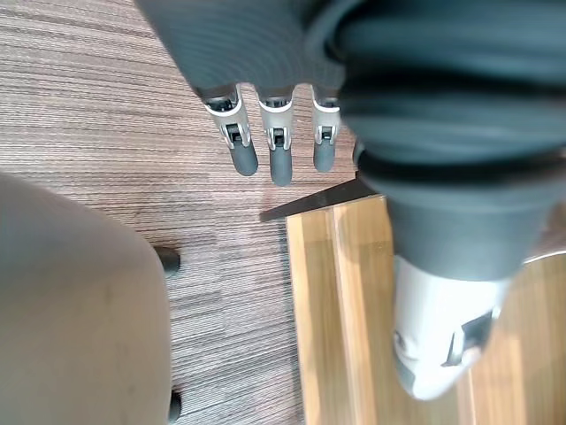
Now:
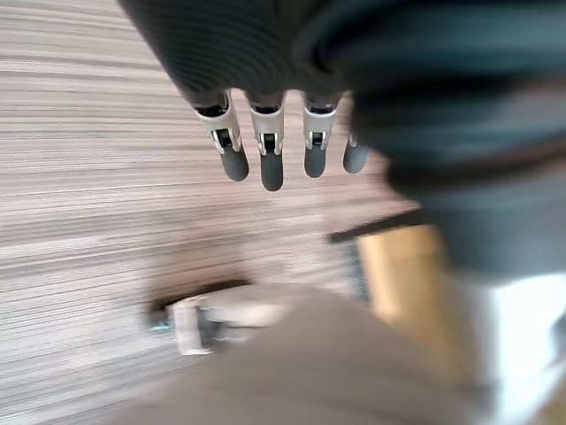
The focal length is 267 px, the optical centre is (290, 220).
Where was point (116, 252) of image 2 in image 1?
hidden
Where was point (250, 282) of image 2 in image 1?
[174, 250]
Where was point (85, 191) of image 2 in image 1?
[4, 146]
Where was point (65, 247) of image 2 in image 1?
out of view
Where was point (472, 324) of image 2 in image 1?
moved
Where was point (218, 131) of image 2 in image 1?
on the gripper
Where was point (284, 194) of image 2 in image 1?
[218, 168]
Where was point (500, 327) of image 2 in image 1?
moved
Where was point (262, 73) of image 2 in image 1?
on the gripper
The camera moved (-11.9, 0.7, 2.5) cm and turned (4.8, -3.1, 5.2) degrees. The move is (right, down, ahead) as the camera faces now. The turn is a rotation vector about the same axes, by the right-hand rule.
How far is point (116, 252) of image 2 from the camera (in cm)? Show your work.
In image 1: hidden, so can't triangulate
Depth ≈ 46.2 cm
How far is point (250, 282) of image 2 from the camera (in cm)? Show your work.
In image 1: (174, 250)
Lens distortion: small
Corrected for the turn = (174, 250) rotated by (-4.8, 3.1, -5.2) degrees = (193, 282)
Parallax in x = 193 - 250 = -57 px
Pixels from centre = 193 - 290 = -97 px
Depth = (focal length · move right - pixels from centre · move ahead) / parallax = (267 · (-11.9) - (-97) · 2.5) / (-57) = (-3177.3 - (-242.5)) / (-57) = -2934.8 / (-57) = 51.5 cm
